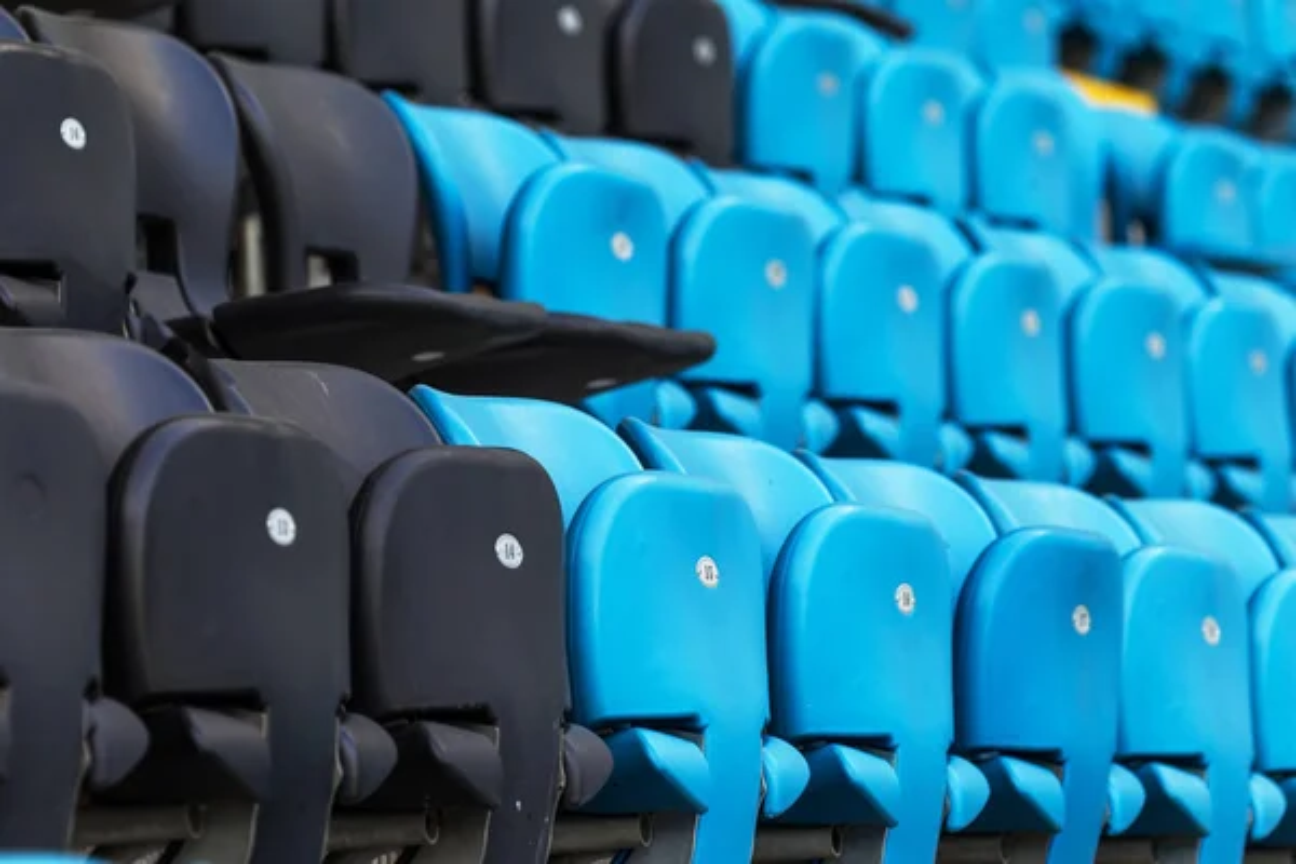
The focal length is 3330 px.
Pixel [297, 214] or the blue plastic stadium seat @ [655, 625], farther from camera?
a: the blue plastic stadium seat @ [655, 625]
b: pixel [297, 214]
b: pixel [297, 214]

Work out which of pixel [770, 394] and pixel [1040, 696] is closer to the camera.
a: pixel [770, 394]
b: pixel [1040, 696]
b: pixel [1040, 696]

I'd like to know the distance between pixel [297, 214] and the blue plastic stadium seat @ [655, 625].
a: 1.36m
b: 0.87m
a: 1.36m

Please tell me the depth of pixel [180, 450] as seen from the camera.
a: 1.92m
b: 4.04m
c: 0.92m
b: 4.04m

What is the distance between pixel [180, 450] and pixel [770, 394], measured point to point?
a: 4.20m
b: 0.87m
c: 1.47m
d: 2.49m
d: 2.49m

